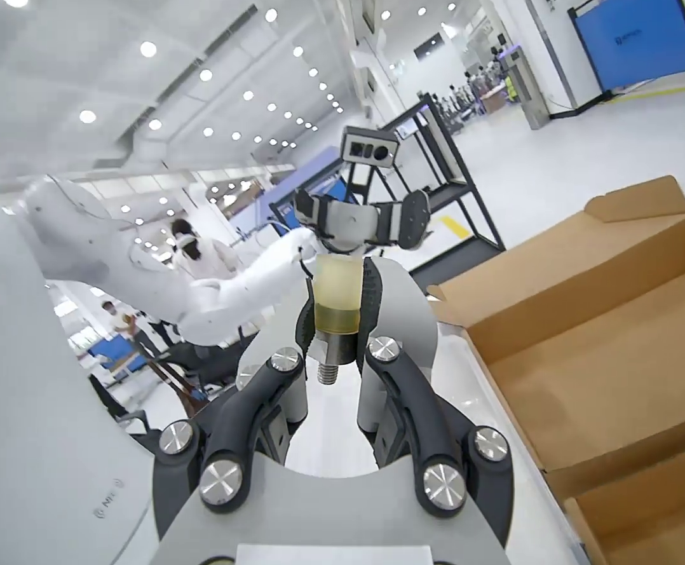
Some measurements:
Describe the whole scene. A gripper in the foreground holds a yellowish cylinder with a metal threaded end, while a second robot arm reaches in from the left with its own gripper close by. An open cardboard box sits on the right. Behind them is a large, bright indoor space with a dark metal rack, people and rows of ceiling lights.
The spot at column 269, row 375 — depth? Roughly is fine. 8 cm
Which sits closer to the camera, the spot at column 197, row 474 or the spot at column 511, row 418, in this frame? the spot at column 197, row 474
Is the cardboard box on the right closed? No, the box is open and its inside can be seen.
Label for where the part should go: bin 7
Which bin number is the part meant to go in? The part is meant to go in bin 7.
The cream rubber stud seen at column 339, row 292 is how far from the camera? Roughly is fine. 12 cm
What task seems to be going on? Two robot arms seem to be handling a small part with a threaded end, perhaps passing it from one to the other.
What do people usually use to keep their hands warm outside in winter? Gloves or mittens
